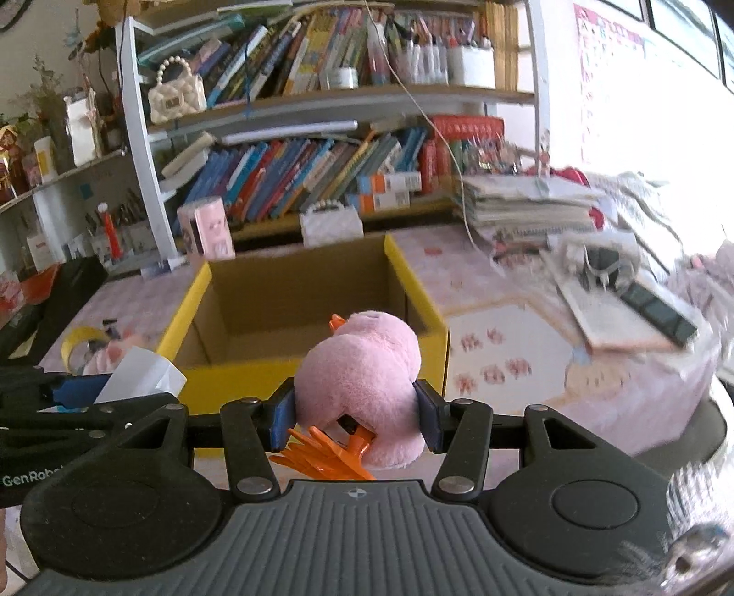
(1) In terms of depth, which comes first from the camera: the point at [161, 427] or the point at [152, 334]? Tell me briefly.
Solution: Pretty sure it's the point at [161, 427].
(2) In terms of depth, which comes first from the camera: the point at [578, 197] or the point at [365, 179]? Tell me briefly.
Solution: Pretty sure it's the point at [578, 197].
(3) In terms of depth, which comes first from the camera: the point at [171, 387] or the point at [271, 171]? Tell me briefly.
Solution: Pretty sure it's the point at [171, 387].
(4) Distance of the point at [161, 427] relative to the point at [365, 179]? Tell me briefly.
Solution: approx 74.2 cm
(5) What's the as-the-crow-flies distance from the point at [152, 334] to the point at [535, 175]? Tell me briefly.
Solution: approx 92.4 cm
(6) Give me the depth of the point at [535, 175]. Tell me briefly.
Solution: 75.3 cm or so.
